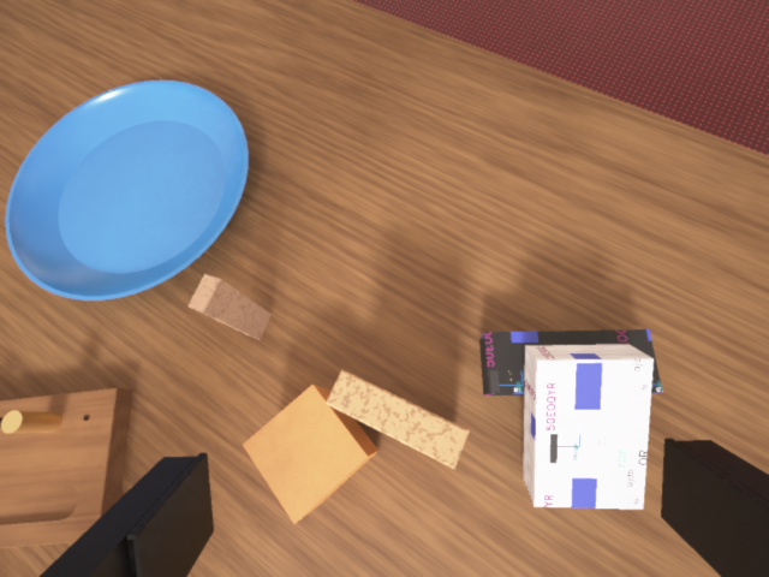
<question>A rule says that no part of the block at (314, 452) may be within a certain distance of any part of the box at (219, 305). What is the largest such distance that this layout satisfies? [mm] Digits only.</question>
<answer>59</answer>
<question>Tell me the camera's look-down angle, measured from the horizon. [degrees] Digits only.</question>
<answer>70</answer>
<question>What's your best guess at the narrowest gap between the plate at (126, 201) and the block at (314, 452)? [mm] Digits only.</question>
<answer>126</answer>
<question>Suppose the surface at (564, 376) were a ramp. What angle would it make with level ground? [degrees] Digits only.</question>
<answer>28</answer>
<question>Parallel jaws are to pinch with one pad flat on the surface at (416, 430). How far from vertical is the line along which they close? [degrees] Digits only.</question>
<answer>0</answer>
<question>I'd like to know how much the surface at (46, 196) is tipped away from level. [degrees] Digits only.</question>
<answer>31</answer>
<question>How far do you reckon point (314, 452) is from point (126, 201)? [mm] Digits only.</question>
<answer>254</answer>
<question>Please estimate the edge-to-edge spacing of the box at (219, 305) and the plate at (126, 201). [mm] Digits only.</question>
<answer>51</answer>
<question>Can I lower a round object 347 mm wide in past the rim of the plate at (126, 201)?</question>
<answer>No.</answer>
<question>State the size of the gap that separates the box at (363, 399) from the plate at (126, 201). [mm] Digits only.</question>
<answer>144</answer>
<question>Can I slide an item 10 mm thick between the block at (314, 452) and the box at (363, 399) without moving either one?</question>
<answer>No.</answer>
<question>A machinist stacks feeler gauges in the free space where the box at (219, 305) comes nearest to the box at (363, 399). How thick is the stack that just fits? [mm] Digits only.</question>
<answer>81</answer>
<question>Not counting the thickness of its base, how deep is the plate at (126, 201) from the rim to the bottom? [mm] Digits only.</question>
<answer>17</answer>
